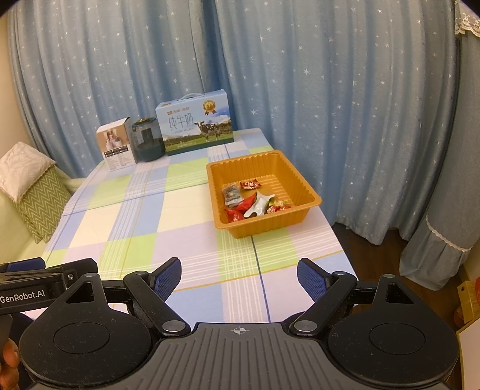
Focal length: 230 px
In this image, is the orange tray narrower than 110 mm? No.
How far is the milk carton at x=195, y=123 located from the dark round jar at x=147, y=139 in millimetres? Number only. 201
Which has the larger distance to the camera, the orange tray or the small white box? small white box
